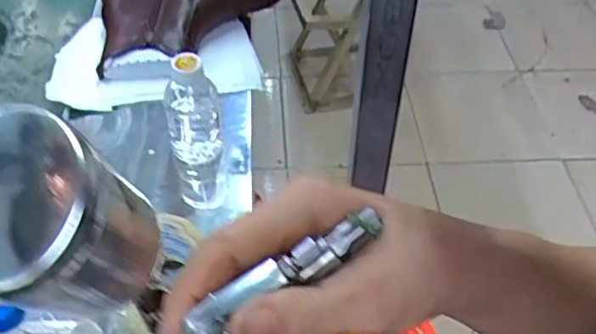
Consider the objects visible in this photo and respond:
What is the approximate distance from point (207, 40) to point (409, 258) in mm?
784

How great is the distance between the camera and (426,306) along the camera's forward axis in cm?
23.9

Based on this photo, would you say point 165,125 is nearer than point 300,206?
No

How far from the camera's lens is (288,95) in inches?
103.88

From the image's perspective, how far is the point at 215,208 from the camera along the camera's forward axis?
0.782m

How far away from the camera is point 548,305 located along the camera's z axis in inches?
11.42

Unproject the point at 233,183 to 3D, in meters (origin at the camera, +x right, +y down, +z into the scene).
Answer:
(-0.082, 0.021, 0.765)

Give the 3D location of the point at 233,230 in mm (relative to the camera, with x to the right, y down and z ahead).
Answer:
(-25, 25, 237)

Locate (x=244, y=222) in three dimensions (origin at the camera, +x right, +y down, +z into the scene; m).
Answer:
(-0.021, 0.022, 0.238)

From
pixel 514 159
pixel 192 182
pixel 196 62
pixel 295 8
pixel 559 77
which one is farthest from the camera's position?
pixel 295 8

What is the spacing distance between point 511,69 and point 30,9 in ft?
5.485

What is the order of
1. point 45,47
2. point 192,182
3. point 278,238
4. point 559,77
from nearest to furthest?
point 278,238 → point 192,182 → point 45,47 → point 559,77

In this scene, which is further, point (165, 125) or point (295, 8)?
point (295, 8)

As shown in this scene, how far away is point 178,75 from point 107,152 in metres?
0.163

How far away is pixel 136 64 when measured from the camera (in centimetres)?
83.2

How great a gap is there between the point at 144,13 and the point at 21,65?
0.201 metres

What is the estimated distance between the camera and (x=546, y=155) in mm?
1791

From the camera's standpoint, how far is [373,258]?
0.770 ft

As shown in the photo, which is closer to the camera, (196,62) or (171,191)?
(196,62)

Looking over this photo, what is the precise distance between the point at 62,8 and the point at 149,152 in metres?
0.426

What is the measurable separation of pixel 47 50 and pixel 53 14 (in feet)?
0.331

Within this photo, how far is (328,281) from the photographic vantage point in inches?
9.11

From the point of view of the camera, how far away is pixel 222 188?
762 millimetres
